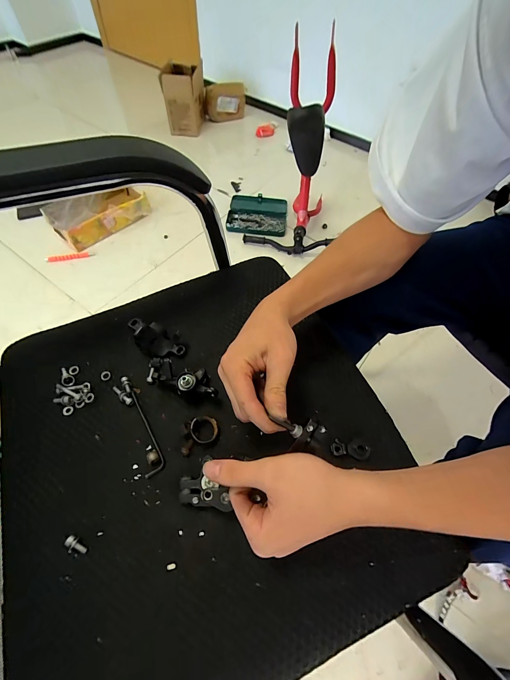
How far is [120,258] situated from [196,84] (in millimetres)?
1000

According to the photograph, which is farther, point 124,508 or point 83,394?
point 83,394

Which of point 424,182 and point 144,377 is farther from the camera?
point 144,377

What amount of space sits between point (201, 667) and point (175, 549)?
9.0 cm

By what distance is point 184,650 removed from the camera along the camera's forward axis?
0.255m

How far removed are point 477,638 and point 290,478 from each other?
81.8 centimetres

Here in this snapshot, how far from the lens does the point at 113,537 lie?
0.295 metres

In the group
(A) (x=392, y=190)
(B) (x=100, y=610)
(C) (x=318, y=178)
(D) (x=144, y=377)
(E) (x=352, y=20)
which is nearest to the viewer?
(B) (x=100, y=610)

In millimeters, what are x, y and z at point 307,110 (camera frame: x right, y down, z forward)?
(146, -637, 809)

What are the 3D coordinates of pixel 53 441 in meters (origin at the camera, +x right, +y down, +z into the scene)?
(-0.238, 0.120, 0.343)

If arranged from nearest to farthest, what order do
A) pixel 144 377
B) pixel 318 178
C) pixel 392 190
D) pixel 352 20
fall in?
pixel 392 190 → pixel 144 377 → pixel 352 20 → pixel 318 178

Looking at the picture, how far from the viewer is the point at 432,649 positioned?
0.227m

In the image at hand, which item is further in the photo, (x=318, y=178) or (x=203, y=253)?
(x=318, y=178)

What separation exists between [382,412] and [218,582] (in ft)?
0.827

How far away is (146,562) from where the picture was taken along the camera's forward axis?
11.19 inches

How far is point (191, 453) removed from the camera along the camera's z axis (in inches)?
13.33

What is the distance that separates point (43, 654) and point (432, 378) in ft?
3.090

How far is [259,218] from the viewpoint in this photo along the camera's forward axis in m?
1.229

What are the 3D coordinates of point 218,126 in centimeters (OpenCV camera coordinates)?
(-19.6, -113.6, 154.7)

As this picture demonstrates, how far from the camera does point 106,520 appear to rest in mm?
302

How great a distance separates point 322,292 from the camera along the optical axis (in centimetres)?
33.0

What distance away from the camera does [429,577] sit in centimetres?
28.4

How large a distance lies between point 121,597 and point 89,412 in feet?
0.627
